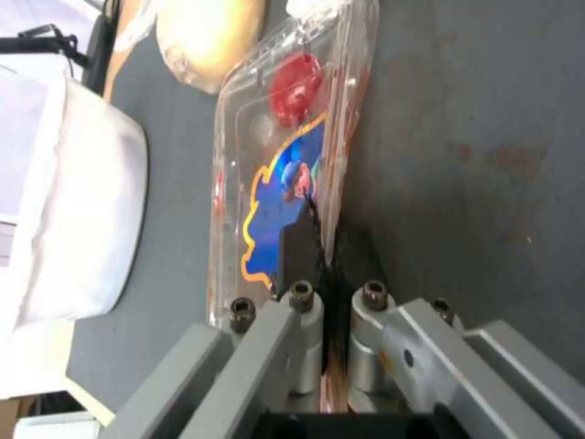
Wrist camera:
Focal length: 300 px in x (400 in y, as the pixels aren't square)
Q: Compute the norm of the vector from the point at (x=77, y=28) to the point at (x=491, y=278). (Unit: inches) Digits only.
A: 38.9
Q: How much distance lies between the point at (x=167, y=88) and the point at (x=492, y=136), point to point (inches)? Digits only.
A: 12.4
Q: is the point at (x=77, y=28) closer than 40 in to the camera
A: Yes.
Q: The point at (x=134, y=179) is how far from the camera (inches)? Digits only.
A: 12.5
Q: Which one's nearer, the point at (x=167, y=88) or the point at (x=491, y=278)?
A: point at (x=491, y=278)
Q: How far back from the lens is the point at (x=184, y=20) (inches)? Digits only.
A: 7.7
